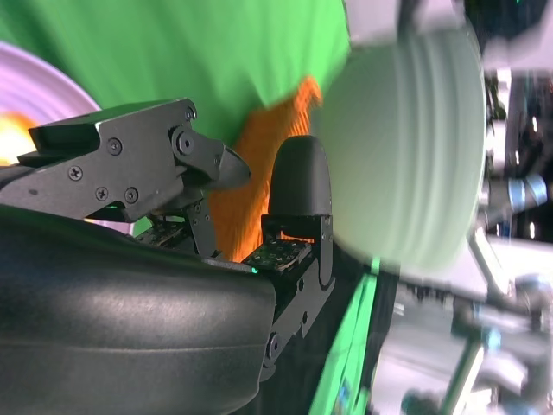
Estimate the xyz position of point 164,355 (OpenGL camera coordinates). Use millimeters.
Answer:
(-24, -31, -70)

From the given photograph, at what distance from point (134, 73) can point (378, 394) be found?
5.667 ft

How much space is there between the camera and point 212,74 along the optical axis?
1.188ft

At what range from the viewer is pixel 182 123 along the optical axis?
0.114m

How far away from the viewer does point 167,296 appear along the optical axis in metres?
0.071

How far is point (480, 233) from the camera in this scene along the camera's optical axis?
141.5 centimetres

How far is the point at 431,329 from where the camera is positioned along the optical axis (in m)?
1.428

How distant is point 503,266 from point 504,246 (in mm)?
112

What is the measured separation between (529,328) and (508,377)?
212 millimetres

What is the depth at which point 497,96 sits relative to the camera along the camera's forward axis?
4.099m

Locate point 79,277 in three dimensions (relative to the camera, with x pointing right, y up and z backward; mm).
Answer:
(-36, -13, -60)

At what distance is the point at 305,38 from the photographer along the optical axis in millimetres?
552

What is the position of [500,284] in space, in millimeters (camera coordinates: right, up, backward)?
(902, -319, -1367)

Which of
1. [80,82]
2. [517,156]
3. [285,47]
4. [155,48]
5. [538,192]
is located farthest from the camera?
[517,156]

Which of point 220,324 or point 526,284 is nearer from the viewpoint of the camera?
point 220,324

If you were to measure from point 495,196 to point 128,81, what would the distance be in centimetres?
114.4

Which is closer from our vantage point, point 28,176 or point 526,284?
point 28,176

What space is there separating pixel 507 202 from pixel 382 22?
1952 millimetres

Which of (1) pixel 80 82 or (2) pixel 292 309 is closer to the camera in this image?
(2) pixel 292 309

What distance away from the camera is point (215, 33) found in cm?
35.6

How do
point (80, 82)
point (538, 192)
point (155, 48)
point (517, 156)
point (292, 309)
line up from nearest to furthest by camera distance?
1. point (292, 309)
2. point (80, 82)
3. point (155, 48)
4. point (538, 192)
5. point (517, 156)

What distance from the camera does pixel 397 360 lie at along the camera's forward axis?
1.593 m
